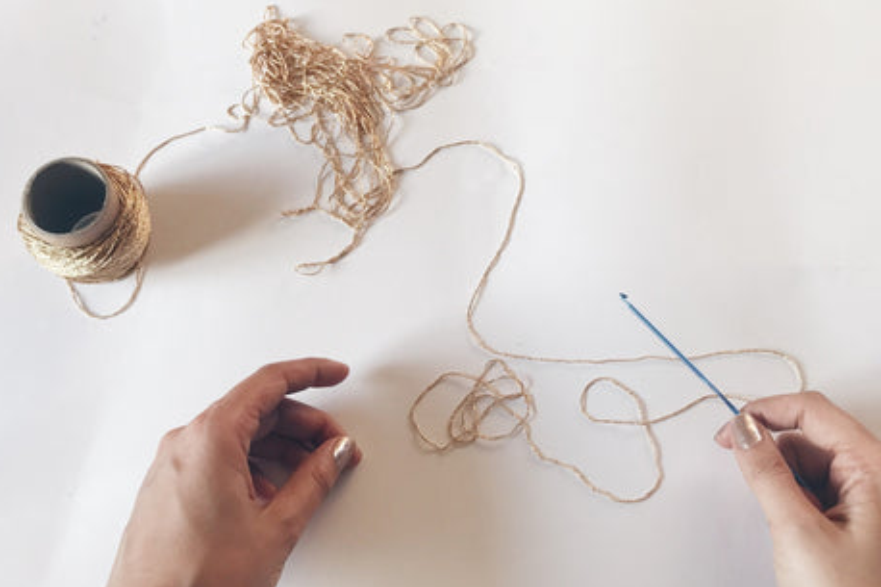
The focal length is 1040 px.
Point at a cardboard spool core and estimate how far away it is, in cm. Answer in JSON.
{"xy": [70, 203], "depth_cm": 51.1}
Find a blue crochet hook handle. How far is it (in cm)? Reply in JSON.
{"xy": [693, 368], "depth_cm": 51.3}
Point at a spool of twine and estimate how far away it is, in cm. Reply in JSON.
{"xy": [85, 220], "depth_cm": 51.1}
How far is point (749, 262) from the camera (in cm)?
53.0
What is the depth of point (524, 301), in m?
0.53
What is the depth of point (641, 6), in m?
0.57
